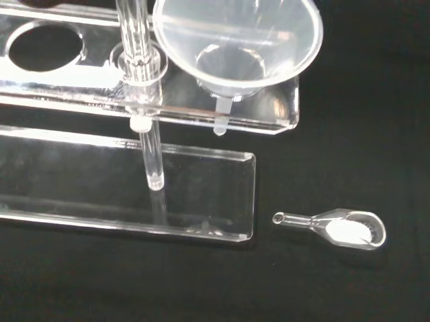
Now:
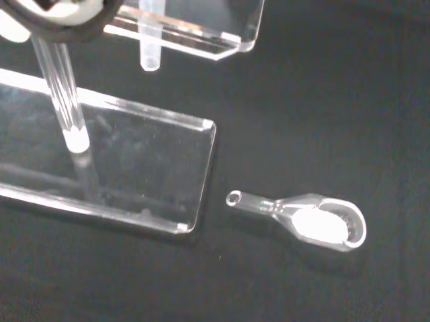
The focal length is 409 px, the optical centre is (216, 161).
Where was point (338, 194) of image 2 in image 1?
[360, 204]
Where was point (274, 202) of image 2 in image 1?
[311, 218]
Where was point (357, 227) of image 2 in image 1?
[378, 231]
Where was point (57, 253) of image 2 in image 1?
[150, 266]
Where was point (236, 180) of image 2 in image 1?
[278, 200]
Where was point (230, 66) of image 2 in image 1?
hidden
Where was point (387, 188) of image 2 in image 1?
[399, 196]
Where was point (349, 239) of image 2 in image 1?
[372, 241]
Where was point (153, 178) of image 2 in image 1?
[214, 203]
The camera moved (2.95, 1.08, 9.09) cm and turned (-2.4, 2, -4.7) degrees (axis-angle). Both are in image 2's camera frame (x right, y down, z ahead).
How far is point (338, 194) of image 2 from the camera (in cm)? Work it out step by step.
In image 1: (360, 204)
Lens distortion: small
With the camera's turn undone = (360, 204) rotated by (2.4, -2, 4.7) degrees = (340, 197)
Disparity in y = 197 - 194 = 3 px, too small to triangulate
Depth by eye ~ 33.6 cm
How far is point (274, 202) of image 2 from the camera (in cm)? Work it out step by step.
In image 1: (311, 218)
Lens distortion: small
With the camera's turn undone = (311, 218) rotated by (2.4, -2, 4.7) degrees = (291, 207)
Disparity in x = 291 - 274 = 17 px
Pixels from centre = 291 - 216 = 75 px
Depth = (focal length * move right - pixels from centre * move ahead) / disparity = (409 * 2.95 - 75 * 9.09) / 17 = (1206.55 - 681.75) / 17 = 524.8 / 17 = 30.9 cm
